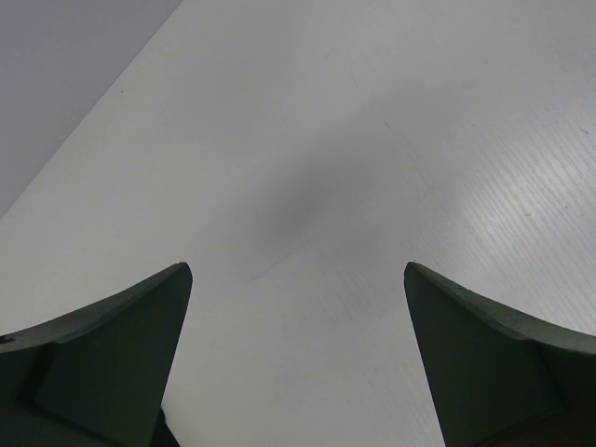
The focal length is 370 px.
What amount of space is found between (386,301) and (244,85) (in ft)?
0.746

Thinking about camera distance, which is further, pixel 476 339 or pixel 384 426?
pixel 384 426

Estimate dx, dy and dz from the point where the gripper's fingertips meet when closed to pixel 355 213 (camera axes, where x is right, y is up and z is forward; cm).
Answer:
(4.7, 3.0, 15.6)

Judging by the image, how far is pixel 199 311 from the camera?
37.4 cm

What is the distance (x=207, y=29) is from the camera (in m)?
0.336

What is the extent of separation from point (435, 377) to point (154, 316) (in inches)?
3.60

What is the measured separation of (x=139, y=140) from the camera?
0.377 meters

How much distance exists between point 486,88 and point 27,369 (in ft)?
0.979

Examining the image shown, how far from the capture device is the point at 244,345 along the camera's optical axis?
1.178 feet

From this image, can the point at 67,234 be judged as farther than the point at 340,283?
Yes

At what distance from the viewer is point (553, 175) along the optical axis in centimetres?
25.3

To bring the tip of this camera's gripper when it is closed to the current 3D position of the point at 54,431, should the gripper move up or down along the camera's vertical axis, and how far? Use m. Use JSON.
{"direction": "down", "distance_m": 0.023}

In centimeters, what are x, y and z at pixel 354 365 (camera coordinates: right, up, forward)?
(4.7, -12.0, 32.1)

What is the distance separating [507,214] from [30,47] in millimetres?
402

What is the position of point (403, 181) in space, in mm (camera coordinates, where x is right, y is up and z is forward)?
(82, 38, 289)

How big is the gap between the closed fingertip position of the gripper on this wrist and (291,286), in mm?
188

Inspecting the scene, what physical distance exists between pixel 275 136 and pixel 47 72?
0.706ft

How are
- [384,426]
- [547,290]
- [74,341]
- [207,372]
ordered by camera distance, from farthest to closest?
[207,372] → [384,426] → [547,290] → [74,341]

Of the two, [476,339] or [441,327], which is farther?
[441,327]

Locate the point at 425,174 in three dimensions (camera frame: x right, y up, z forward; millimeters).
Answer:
(97, 43, 283)

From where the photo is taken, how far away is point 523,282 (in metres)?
0.267

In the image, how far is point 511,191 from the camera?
263 mm

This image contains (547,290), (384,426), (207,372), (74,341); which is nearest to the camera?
(74,341)

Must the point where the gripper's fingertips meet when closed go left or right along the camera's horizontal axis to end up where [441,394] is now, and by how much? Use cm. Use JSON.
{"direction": "right", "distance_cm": 4.5}

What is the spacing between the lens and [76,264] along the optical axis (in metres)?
0.432

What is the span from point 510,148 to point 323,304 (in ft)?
0.629

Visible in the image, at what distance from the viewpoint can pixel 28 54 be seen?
0.991 feet
